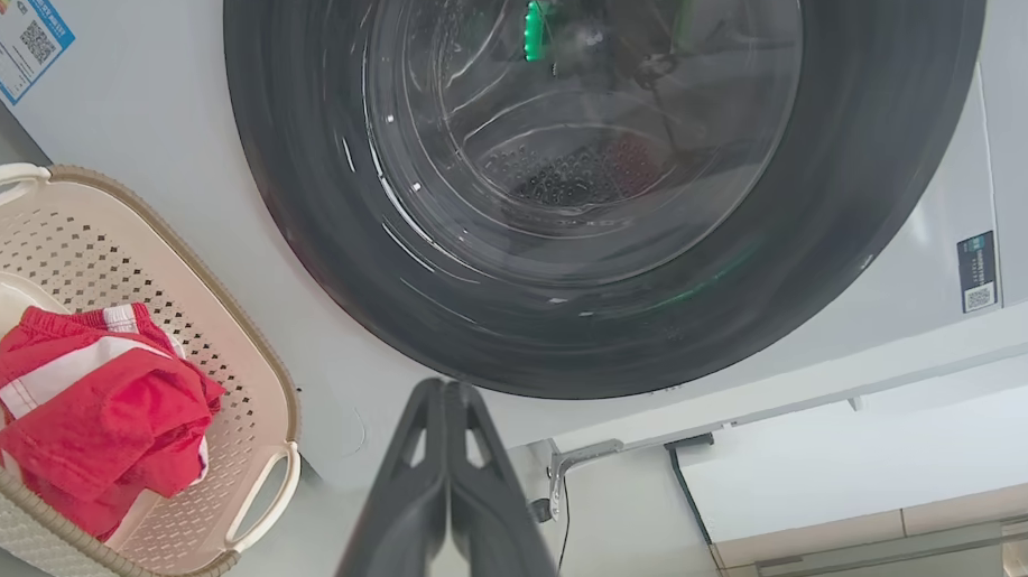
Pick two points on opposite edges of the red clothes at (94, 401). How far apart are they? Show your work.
Physical span ≈ 17.1 cm
Endpoints: (25, 311), (167, 497)
Span in the image = √((167 − 25)² + (497 − 311)²) = 234 px
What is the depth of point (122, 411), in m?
0.37
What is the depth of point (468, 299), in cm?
46.6
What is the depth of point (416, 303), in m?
0.47
